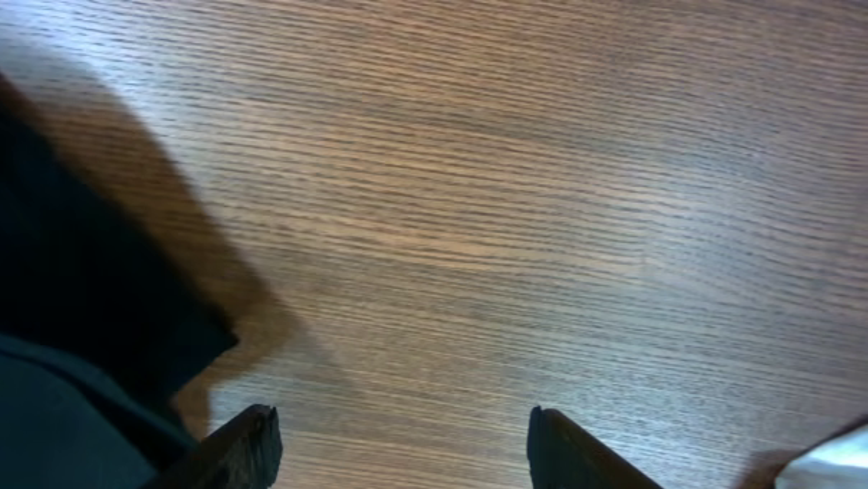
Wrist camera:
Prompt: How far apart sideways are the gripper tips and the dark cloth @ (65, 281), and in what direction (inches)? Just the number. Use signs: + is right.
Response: -5.0

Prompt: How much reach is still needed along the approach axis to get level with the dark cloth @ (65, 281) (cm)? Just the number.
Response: 8.1

